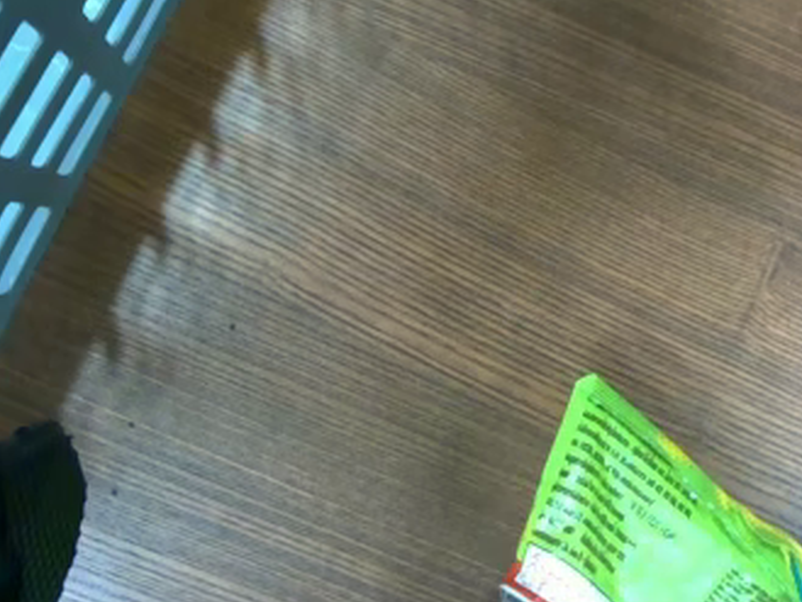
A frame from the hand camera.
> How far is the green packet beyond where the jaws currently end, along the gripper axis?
10.4 cm.
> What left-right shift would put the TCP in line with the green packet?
Right by 5.2 cm.
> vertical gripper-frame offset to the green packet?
Down by 14.1 cm.
